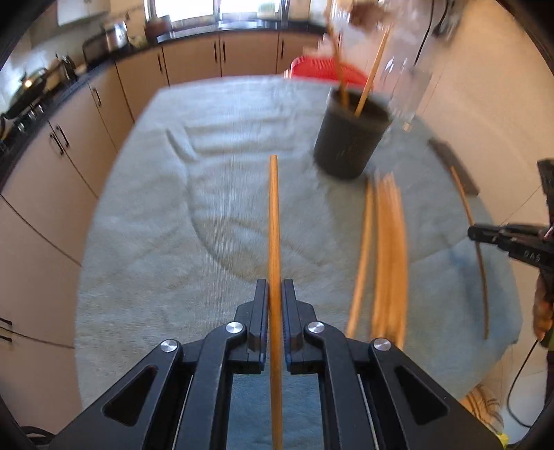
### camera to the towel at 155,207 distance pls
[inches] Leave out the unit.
9

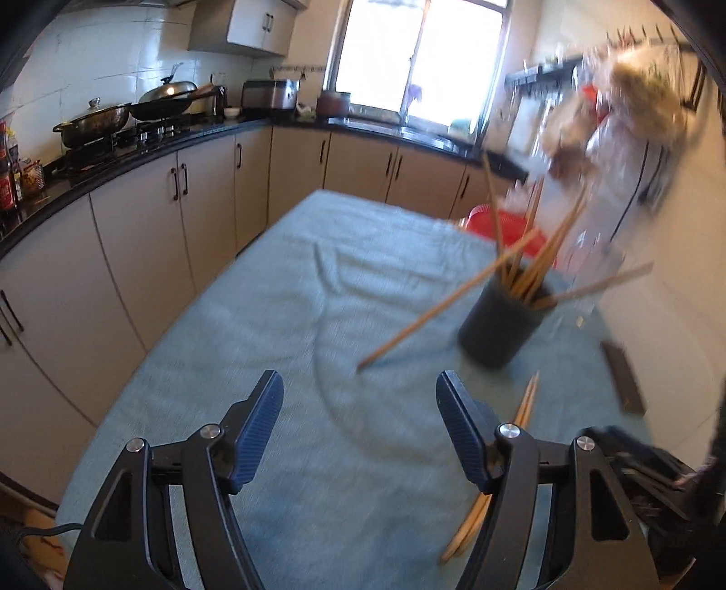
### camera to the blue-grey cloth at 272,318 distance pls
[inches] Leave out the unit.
11

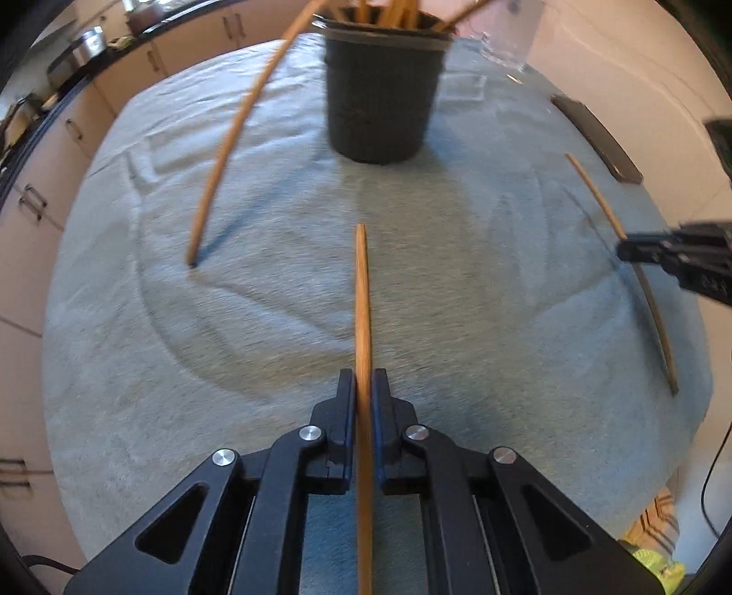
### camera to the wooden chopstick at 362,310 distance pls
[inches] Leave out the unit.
5

